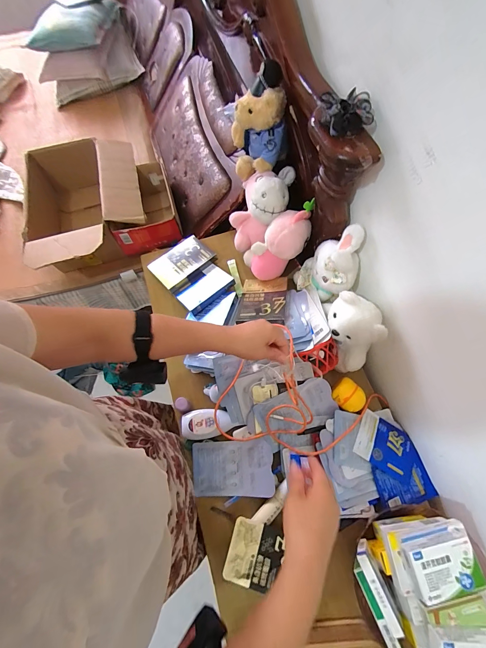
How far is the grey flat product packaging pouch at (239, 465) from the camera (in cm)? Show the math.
Opposite edges: (192, 468), (272, 468)
Real size ~ 18.4 cm
Apparent size = 272 - 192 = 80 px
Focal length ~ 290 px
Depth = focal length * real size / apparent size = 290 * 18.4 / 80 = 66.7 cm
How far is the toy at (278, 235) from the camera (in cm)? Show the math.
Opposite edges: (314, 200), (252, 273)
Real size ~ 25.6 cm
Apparent size = sqrt((314 - 252)**2 + (273 - 200)**2) = 96 px
Depth = focal length * real size / apparent size = 290 * 25.6 / 96 = 77.3 cm
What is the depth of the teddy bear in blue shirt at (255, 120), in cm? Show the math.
Opposite edges: (265, 60), (261, 173)
Real size ~ 28.6 cm
Apparent size = sqrt((265 - 261)**2 + (173 - 60)**2) = 113 px
Depth = focal length * real size / apparent size = 290 * 28.6 / 113 = 73.4 cm
